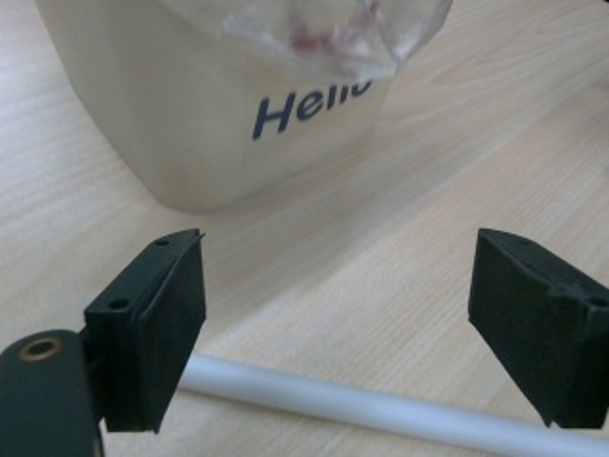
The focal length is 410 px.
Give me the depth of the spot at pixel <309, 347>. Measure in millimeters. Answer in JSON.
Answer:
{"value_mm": 163}
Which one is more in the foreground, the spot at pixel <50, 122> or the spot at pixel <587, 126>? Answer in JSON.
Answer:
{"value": "spot at pixel <50, 122>"}
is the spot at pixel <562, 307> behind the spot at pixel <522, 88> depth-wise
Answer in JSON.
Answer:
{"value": false}
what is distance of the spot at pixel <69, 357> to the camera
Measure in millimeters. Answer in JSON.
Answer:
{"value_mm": 62}
